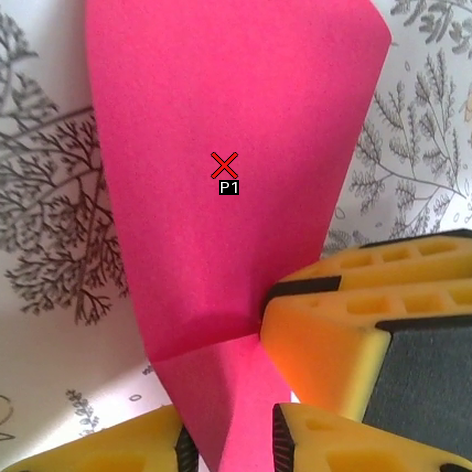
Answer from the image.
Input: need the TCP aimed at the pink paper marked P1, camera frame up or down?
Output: Up.
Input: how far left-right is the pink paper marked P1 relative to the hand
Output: 0.3 cm to the left or so.
